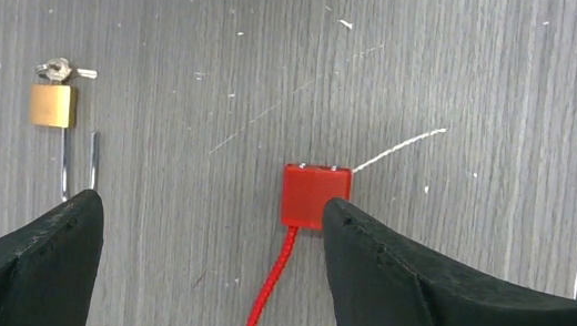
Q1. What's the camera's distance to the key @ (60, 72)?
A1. about 11.1 inches

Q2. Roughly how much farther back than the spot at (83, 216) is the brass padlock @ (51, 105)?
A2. about 6.2 inches

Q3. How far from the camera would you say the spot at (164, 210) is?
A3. about 11.0 inches

